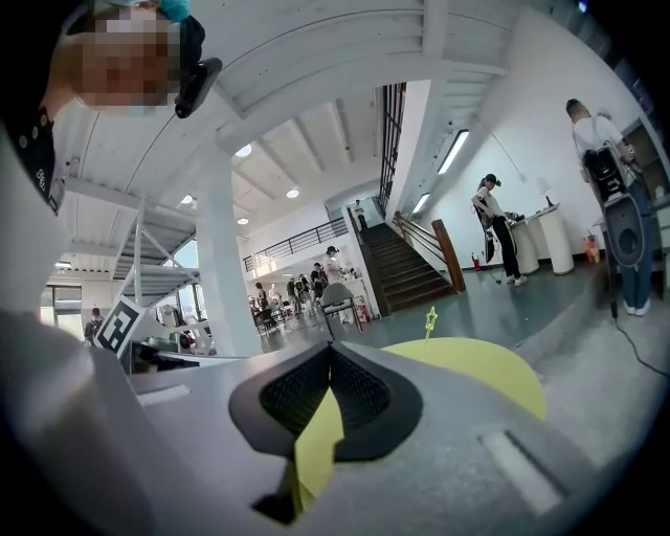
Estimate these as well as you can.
Q1. How much depth separates the surface at [199, 175] from the surface at [364, 158]? A rough figure will do.
A1. 559 centimetres

Q2. Can you estimate how far the surface at [314, 123] is from the surface at [281, 275]? A rough figure will do.
A2. 621 centimetres

Q3. nearer the camera? the surface at [259, 227] or the surface at [314, 123]
A3. the surface at [314, 123]

Q4. From the camera's point of view, is the surface at [281, 275] or the surface at [400, 314] farther away?
A4. the surface at [281, 275]

Q5. Checking: how far is the surface at [287, 186] from my camera right now? A rough figure will do.
A5. 707 centimetres

